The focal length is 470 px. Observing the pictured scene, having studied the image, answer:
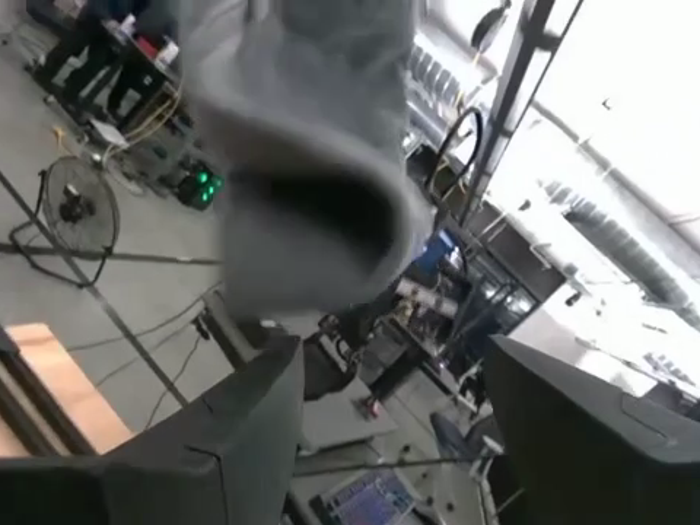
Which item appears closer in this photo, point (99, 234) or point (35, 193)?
point (99, 234)

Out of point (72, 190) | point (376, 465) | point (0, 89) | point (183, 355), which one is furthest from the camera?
point (0, 89)

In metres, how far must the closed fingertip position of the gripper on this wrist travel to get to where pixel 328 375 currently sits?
0.661

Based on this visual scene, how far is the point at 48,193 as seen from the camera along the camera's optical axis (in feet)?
8.139

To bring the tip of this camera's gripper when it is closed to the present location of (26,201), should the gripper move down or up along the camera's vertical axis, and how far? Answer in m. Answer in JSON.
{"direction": "up", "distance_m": 0.383}

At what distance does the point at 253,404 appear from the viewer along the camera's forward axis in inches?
2.80

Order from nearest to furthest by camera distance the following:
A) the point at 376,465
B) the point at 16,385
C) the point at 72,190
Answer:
the point at 16,385 → the point at 376,465 → the point at 72,190

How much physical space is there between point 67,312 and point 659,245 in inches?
156.48

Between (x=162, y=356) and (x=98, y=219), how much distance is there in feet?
2.733

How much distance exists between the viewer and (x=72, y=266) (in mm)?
2663

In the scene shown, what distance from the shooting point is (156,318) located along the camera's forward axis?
2.922 metres

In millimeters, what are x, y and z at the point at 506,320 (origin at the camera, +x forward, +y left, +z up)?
(4871, -1614, -594)

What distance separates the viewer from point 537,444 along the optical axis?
8.1cm

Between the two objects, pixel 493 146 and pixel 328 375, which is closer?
pixel 328 375

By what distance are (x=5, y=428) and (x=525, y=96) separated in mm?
2526

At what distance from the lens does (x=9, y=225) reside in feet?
8.193

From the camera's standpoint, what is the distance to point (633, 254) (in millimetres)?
3843

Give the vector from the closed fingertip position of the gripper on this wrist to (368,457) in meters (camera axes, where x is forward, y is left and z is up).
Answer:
(1.185, -0.041, -0.517)

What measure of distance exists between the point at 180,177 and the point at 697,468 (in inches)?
215.46

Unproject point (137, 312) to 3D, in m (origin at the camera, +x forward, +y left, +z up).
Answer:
(2.820, 1.279, -0.304)

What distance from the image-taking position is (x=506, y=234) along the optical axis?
4858mm

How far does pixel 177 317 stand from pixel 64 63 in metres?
2.945

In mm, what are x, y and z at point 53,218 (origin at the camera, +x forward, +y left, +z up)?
(2505, 1595, 239)

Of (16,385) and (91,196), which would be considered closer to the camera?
(16,385)

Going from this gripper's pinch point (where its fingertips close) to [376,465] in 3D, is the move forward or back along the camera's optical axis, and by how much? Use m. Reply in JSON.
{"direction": "forward", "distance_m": 1.180}

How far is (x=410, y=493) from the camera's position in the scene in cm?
132.3
